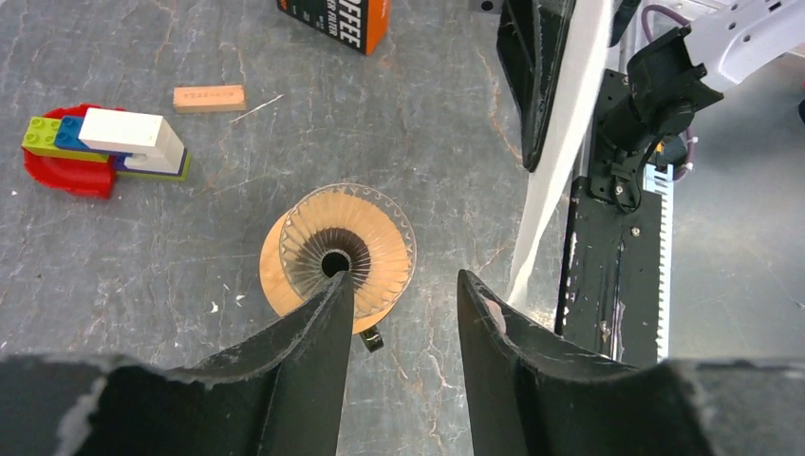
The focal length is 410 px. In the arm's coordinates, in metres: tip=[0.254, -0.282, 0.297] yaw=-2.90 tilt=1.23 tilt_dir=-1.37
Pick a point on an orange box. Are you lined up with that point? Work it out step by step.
Orange box: pixel (339, 24)
Where the gripper would land if lowered straight down: (378, 336)
Offset right in the image ≈ -0.052 m
Offset up in the image ≈ 0.365 m
Image right, in the arm's axes = (cos(yaw), sin(yaw)) = (cos(-2.90), sin(-2.90)) = (-0.971, -0.239)
Image up, in the arm's axes = (-sin(yaw), cos(yaw)) = (0.239, -0.971)
Move = offset right × image right + offset up × image up = -0.052 × (-0.971, -0.239) + 0.365 × (0.239, -0.971) = (0.138, -0.342) m
Target = tip + move = (0.254, -0.282) + (0.138, -0.342) = (0.392, -0.624) m
Length of the move = √(0.138² + (-0.342)²) = 0.369 m
Lined up (within 0.02 m)? 0.369 ≥ 0.02, so no
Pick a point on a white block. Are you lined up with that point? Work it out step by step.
White block: pixel (135, 133)
Where the gripper would land if lowered straight down: (378, 336)
Offset right in the image ≈ -0.222 m
Offset up in the image ≈ 0.173 m
Image right, in the arm's axes = (cos(yaw), sin(yaw)) = (cos(-2.90), sin(-2.90)) = (-0.971, -0.239)
Image up, in the arm's axes = (-sin(yaw), cos(yaw)) = (0.239, -0.971)
Move = offset right × image right + offset up × image up = -0.222 × (-0.971, -0.239) + 0.173 × (0.239, -0.971) = (0.257, -0.115) m
Target = tip + move = (0.254, -0.282) + (0.257, -0.115) = (0.511, -0.397) m
Length of the move = √(0.257² + (-0.115)²) = 0.282 m
Lined up (within 0.02 m)? 0.282 ≥ 0.02, so no
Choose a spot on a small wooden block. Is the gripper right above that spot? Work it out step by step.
Small wooden block: pixel (216, 99)
Where the gripper would land if lowered straight down: (378, 336)
Offset right in the image ≈ -0.183 m
Offset up in the image ≈ 0.260 m
Image right, in the arm's axes = (cos(yaw), sin(yaw)) = (cos(-2.90), sin(-2.90)) = (-0.971, -0.239)
Image up, in the arm's axes = (-sin(yaw), cos(yaw)) = (0.239, -0.971)
Move = offset right × image right + offset up × image up = -0.183 × (-0.971, -0.239) + 0.260 × (0.239, -0.971) = (0.240, -0.209) m
Target = tip + move = (0.254, -0.282) + (0.240, -0.209) = (0.494, -0.491) m
Length of the move = √(0.240² + (-0.209)²) = 0.318 m
Lined up (within 0.02 m)? 0.318 ≥ 0.02, so no
